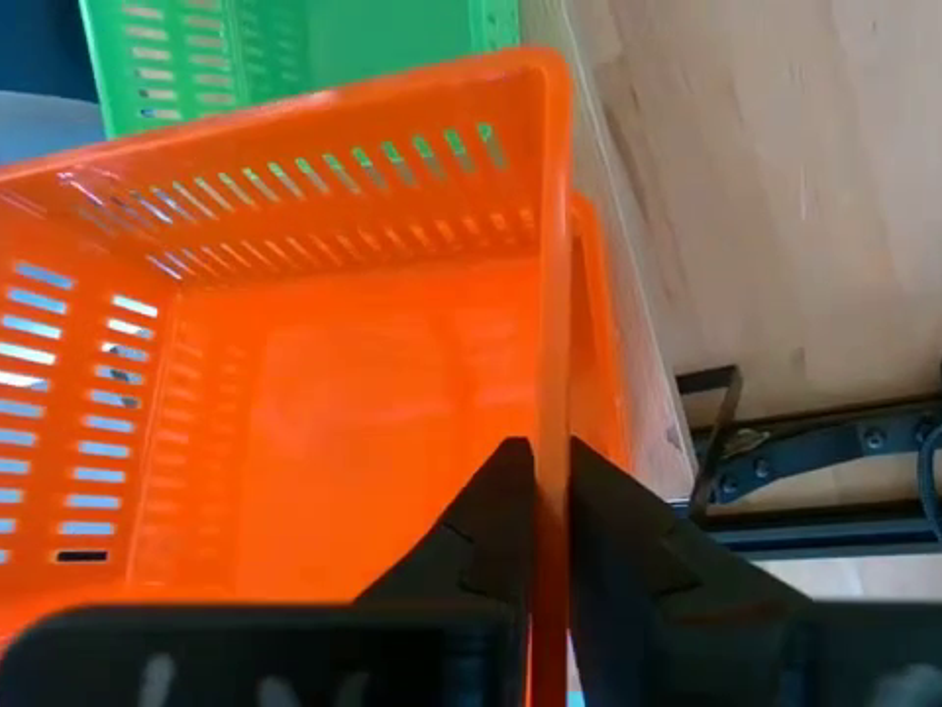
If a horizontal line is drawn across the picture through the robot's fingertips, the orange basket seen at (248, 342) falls above it.
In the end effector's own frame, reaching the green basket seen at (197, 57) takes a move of 12 cm left, 8 cm up and 17 cm forward.
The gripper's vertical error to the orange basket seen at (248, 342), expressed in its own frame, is 2 cm down.
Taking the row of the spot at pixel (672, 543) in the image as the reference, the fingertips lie above it.
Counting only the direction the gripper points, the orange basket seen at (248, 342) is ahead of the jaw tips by 12 cm.
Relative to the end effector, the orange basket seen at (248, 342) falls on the left.
